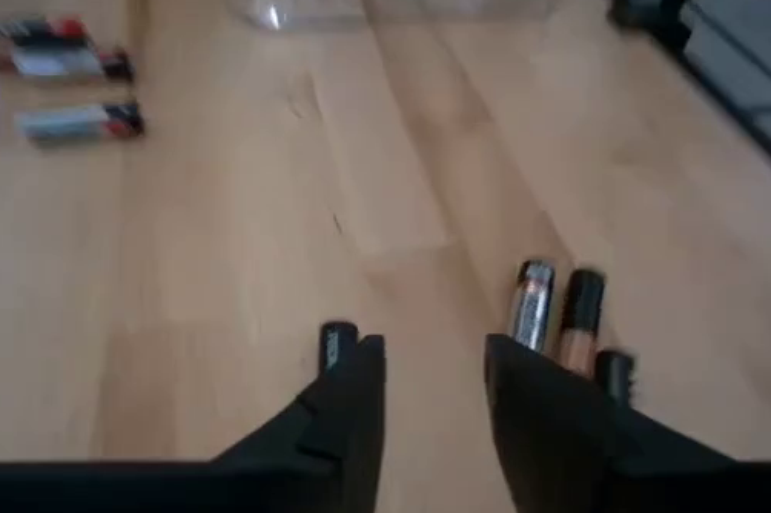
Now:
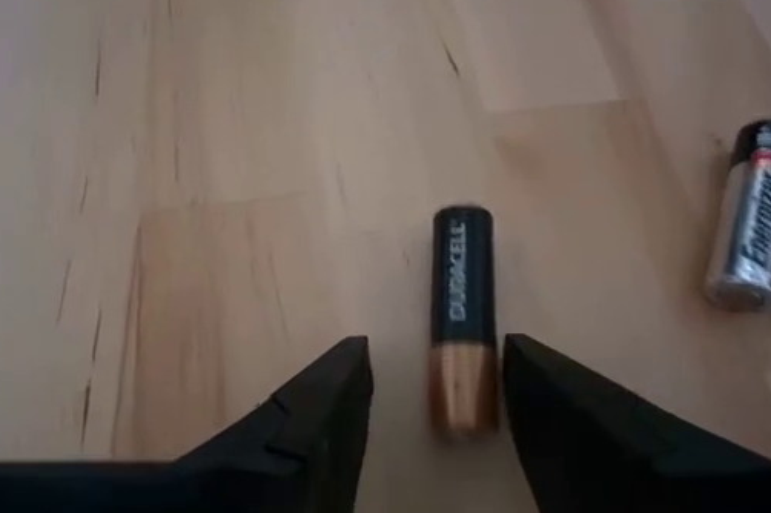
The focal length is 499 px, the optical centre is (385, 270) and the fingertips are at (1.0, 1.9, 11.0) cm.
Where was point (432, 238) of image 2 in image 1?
[318, 343]
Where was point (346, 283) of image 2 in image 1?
[260, 377]
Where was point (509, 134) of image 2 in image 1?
[376, 270]
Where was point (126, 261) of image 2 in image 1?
[99, 370]
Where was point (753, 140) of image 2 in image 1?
[524, 274]
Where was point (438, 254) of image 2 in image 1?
[321, 353]
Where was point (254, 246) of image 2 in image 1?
[194, 355]
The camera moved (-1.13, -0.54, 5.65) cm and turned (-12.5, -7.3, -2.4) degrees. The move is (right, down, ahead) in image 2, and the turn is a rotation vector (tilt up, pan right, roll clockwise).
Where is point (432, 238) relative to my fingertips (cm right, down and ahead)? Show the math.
In image 1: (318, 343)
Lens distortion: small
Corrected for the turn = (318, 343) rotated by (12.5, 7.3, 2.4) degrees = (382, 232)
Disparity in x = 382 - 432 = -50 px
Pixels from centre = 382 - 385 = -3 px
Depth = (focal length * move right - pixels from centre * move ahead) / disparity = (499 * (-1.13) - (-3) * 5.65) / (-50) = (-563.87 - (-16.95)) / (-50) = -546.92 / (-50) = 10.9 cm
Right of the camera = (x - centre x) * depth / focal length = (432 - 385) * 10.9 / 499 = 1.0 cm
Down from the camera = (y - centre y) * depth / focal length = (238 - 270) * 10.9 / 499 = -0.7 cm
Offset = (right, down, depth) - fingertips = (1.0, -0.7, 10.9) - (1.0, 1.9, 11.0) = (0.0, -2.6, -0.1) cm
Between the fingers? no
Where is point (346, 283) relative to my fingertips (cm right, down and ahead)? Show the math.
In image 1: (260, 377)
Lens distortion: small, but the shift is too small to rely on once the turn is undone
Depth by eye ~ 11.1 cm
Right of the camera = (x - centre x) * depth / focal length = (346 - 385) * 11.1 / 499 = -0.9 cm
Down from the camera = (y - centre y) * depth / focal length = (283 - 270) * 11.1 / 499 = 0.3 cm
Offset = (right, down, depth) - fingertips = (-0.9, 0.3, 11.1) - (1.0, 1.9, 11.0) = (-1.9, -1.6, 0.1) cm
Between the fingers? maybe
